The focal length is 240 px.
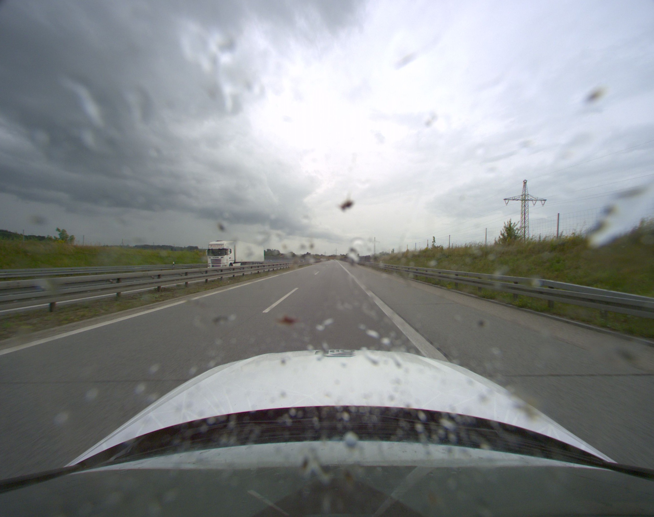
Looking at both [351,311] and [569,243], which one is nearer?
[351,311]

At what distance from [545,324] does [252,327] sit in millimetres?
6719

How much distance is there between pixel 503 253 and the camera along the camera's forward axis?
13.8 meters

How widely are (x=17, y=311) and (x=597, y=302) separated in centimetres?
1444

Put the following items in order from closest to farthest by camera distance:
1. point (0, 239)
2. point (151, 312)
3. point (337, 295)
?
point (151, 312), point (337, 295), point (0, 239)

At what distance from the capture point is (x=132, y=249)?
3173cm

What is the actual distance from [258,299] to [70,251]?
27172 mm

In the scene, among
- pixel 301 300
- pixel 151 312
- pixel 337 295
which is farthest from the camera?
pixel 337 295

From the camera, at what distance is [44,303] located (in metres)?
6.20

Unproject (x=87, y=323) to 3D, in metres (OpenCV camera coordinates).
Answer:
(-6.34, 1.69, 6.34)

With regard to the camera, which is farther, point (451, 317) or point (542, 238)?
point (542, 238)

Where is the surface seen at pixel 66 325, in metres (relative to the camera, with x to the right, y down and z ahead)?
(-6.38, 1.63, 5.90)

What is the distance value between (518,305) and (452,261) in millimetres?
10842

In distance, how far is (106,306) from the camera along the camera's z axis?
7762 millimetres

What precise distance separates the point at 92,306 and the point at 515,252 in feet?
58.8

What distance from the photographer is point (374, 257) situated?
5584 cm

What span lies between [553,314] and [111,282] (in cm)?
1403

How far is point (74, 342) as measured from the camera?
462cm

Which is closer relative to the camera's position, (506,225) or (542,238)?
(542,238)

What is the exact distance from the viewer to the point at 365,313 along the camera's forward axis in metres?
6.77

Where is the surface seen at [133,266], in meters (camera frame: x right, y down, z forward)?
(-21.62, 1.07, 26.72)

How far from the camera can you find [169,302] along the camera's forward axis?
373 inches

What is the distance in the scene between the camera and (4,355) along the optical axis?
13.3 feet
